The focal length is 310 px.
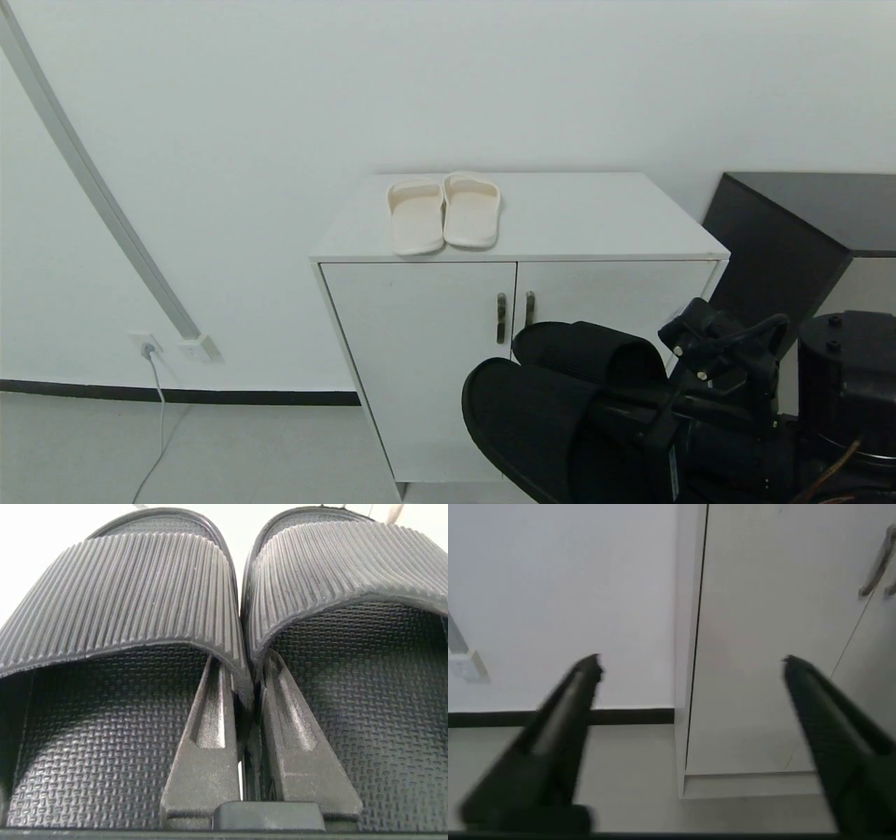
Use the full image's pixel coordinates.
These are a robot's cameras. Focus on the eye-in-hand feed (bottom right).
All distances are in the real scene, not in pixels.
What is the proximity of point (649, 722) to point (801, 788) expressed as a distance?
42.7cm

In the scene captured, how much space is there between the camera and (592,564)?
572 mm

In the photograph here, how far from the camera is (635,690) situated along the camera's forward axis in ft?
2.577

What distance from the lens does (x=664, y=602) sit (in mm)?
628

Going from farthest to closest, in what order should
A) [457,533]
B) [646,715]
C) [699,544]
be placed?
[646,715], [457,533], [699,544]

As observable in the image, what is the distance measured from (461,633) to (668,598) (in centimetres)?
45.4

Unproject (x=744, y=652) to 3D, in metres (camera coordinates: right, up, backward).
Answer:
(0.099, 0.028, -0.422)

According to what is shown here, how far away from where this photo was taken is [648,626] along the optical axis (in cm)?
66.4

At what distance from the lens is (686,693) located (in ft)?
1.534

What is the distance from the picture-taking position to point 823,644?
42.4cm

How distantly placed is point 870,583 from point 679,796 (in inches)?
22.88

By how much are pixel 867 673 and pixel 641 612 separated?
1.390 feet

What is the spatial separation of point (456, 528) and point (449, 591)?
130mm

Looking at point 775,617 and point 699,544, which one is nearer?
point 699,544

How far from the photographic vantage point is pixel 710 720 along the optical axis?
0.516 metres

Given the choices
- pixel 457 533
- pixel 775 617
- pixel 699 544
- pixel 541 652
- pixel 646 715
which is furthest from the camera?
pixel 646 715

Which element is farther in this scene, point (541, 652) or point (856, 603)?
point (541, 652)

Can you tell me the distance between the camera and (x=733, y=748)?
1.922ft

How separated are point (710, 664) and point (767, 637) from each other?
85mm

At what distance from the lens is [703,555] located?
33.1 cm

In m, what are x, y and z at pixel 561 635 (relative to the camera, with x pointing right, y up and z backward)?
(-0.244, 0.079, -0.666)

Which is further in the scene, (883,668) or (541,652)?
(541,652)

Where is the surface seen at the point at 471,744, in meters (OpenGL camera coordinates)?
(-0.531, -0.191, -0.790)
